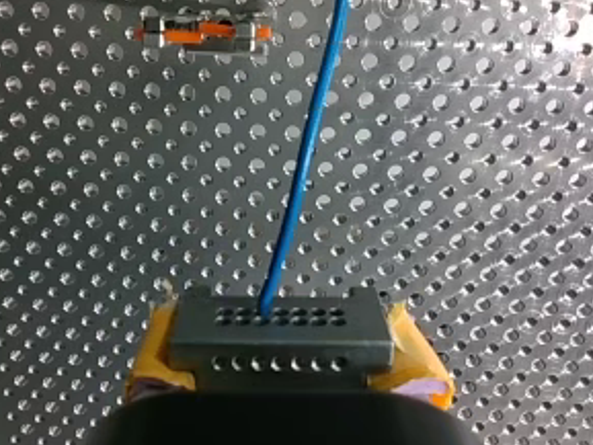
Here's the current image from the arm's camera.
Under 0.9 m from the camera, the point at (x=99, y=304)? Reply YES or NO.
YES
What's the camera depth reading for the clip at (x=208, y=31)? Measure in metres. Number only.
0.182
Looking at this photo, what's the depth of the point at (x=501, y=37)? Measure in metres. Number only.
0.331
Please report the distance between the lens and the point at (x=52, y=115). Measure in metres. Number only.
0.353
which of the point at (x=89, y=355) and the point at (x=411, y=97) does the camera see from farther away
point at (x=89, y=355)
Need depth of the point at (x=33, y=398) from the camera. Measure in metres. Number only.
0.420
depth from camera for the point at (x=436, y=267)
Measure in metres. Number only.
0.376
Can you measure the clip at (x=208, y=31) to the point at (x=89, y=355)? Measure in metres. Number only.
0.290
